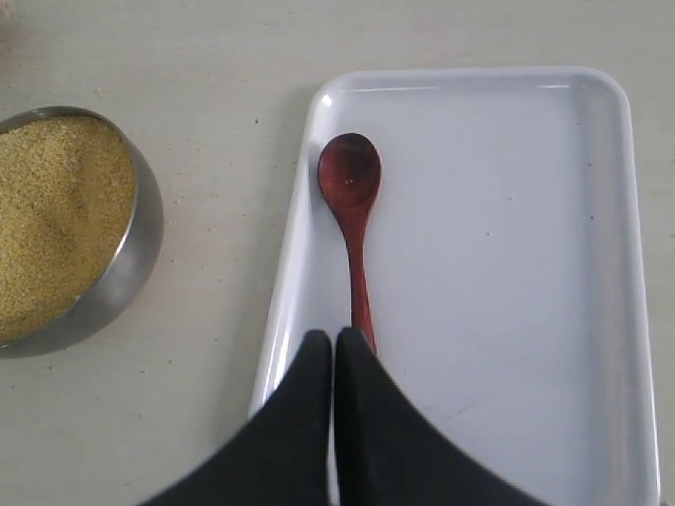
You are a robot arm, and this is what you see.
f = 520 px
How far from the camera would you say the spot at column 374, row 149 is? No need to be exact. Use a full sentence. The distance between the camera and the spot at column 374, row 149 comes out to 331 millimeters.
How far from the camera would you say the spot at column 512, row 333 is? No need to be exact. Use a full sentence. The distance between the camera and the spot at column 512, row 333 comes out to 283 millimeters.
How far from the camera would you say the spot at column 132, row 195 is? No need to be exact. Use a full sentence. The distance between the camera and the spot at column 132, row 195 comes out to 286 millimeters.
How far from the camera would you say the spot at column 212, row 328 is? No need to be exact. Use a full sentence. The distance between the camera and the spot at column 212, row 328 comes out to 319 millimeters.
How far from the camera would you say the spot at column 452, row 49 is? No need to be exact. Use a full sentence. The distance between the camera and the spot at column 452, row 49 comes out to 370 millimeters.
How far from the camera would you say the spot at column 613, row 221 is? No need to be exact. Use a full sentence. The distance between the camera and the spot at column 613, row 221 comes out to 296 millimeters.
